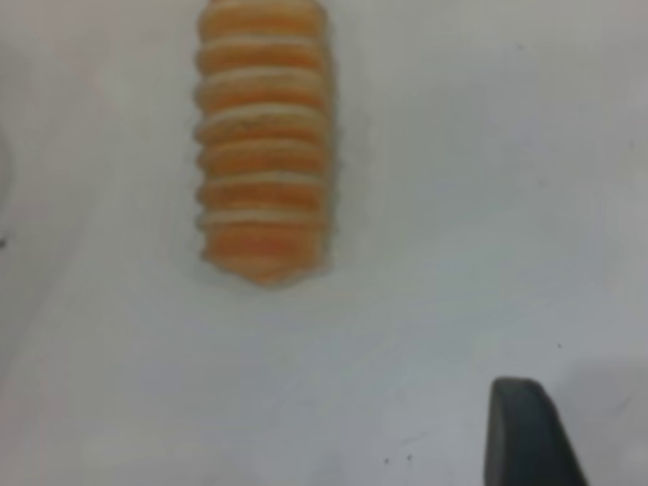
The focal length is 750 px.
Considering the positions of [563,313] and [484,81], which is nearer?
[563,313]

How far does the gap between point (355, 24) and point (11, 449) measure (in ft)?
0.867

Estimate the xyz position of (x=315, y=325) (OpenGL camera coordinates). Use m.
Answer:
(-0.004, -0.038, -0.340)

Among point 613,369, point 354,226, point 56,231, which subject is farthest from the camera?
point 56,231

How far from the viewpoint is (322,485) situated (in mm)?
323

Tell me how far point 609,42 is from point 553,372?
0.491ft

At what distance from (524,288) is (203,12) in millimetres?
194

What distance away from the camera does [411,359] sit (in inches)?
12.83

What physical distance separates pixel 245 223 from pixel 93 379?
0.377 ft

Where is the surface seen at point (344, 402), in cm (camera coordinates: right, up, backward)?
(0.9, -7.0, -32.9)

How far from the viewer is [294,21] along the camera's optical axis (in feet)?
1.132

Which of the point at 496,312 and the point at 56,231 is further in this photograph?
the point at 56,231

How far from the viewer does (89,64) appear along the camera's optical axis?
15.97 inches

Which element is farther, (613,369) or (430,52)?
(430,52)

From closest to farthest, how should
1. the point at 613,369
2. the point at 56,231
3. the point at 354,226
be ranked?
1. the point at 613,369
2. the point at 354,226
3. the point at 56,231

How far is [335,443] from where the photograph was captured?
325 millimetres

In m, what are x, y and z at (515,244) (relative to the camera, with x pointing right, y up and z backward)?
(0.083, -0.001, -0.327)

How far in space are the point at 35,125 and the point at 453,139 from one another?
0.221 m

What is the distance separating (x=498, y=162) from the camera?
33.7 cm

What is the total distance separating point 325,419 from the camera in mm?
329

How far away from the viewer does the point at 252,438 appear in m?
0.335

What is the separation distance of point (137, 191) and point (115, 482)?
0.459ft

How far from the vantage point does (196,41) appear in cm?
39.3
